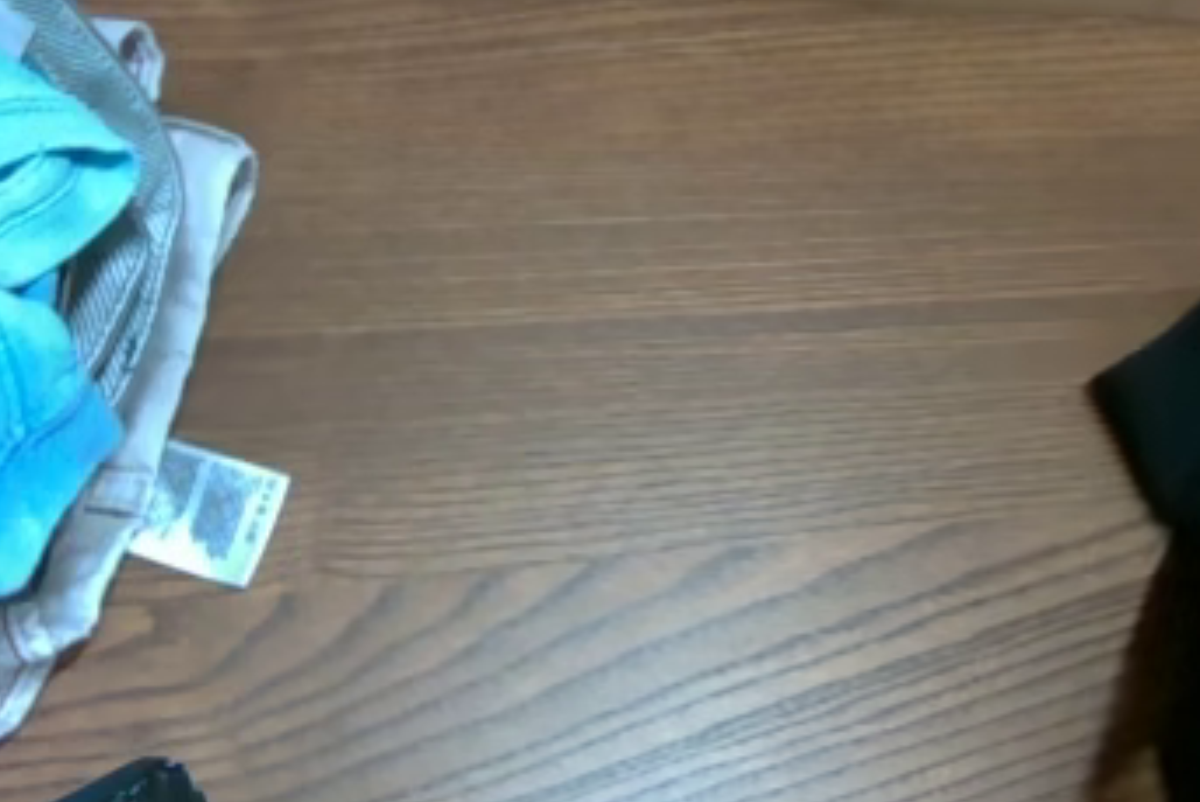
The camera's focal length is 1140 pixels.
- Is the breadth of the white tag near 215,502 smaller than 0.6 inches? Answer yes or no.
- no
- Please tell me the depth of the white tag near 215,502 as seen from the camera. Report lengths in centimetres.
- about 34.5 centimetres
